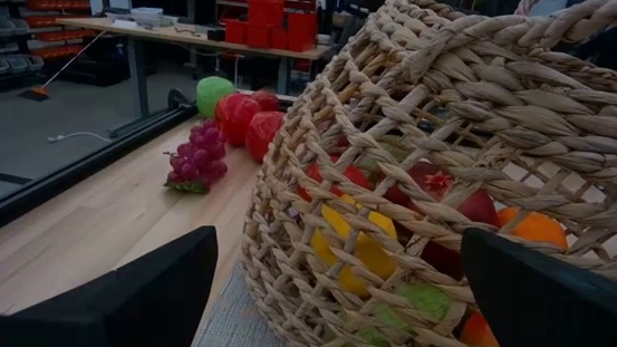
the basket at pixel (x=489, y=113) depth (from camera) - 5.4 inches
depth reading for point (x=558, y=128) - 5.0 inches
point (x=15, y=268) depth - 11.9 inches
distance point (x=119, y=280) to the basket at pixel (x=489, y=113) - 5.2 inches
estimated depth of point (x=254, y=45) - 79.2 inches
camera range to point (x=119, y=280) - 2.8 inches
